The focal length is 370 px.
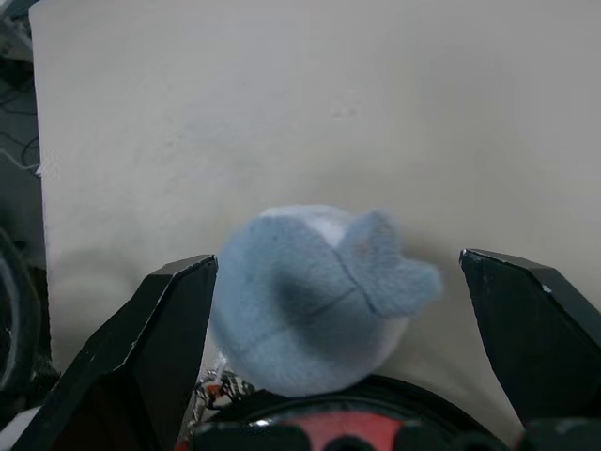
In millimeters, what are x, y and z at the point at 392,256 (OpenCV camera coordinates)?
(25, 8, 97)

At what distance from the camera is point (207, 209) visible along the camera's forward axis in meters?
0.22

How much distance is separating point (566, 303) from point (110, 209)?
25.3 centimetres

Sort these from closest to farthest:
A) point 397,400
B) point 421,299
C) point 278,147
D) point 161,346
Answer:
point 161,346, point 421,299, point 397,400, point 278,147

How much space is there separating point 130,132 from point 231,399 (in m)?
0.22

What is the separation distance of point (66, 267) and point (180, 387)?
0.20 metres

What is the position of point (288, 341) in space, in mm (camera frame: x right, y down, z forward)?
(-2, 35, 111)

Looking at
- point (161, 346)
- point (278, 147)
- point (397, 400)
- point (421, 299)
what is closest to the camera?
point (161, 346)

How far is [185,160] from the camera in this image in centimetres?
24.9

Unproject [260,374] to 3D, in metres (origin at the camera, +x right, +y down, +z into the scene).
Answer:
(-0.011, 0.047, 0.116)

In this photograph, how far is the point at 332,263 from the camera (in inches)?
4.28

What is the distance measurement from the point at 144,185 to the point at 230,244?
0.514 ft

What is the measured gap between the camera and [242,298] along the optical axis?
119mm

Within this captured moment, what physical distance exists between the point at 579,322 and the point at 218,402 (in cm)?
13.4

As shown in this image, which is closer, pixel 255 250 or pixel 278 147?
pixel 255 250

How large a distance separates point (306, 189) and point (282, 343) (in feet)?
0.37

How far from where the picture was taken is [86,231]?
0.24 meters

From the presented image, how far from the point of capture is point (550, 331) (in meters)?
0.07

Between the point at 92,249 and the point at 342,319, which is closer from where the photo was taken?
the point at 342,319

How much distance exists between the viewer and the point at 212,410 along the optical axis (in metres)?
0.15

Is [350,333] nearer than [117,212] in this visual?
Yes

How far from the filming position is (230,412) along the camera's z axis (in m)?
0.15

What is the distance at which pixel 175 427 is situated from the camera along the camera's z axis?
0.234 feet
